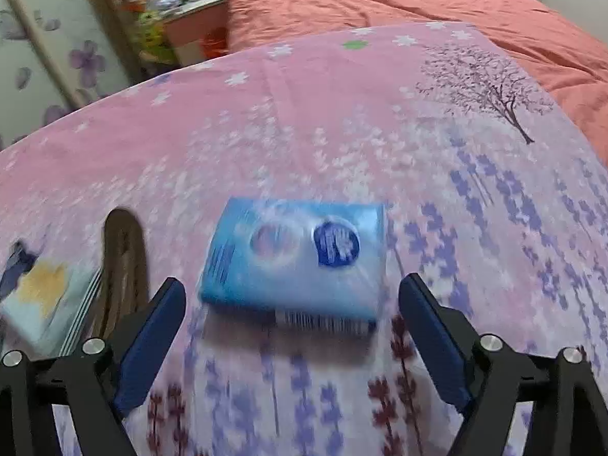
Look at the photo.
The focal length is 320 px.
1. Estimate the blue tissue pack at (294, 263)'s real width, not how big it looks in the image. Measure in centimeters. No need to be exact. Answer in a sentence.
To grasp the blue tissue pack at (294, 263), the gripper must open about 7 centimeters.
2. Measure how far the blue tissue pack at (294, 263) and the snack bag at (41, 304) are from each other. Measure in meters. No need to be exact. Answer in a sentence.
From the blue tissue pack at (294, 263) to the snack bag at (41, 304) it is 0.13 meters.
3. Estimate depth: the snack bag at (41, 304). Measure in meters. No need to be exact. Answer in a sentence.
The distance between the lens and the snack bag at (41, 304) is 0.12 meters.
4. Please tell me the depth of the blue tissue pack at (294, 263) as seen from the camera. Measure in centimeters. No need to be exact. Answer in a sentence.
Seen from the camera, the blue tissue pack at (294, 263) lies at a depth of 12 centimeters.
